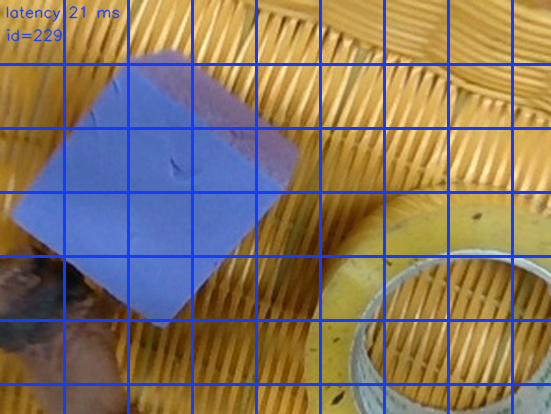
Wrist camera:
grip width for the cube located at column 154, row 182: 58 mm
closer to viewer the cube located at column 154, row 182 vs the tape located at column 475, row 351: the cube
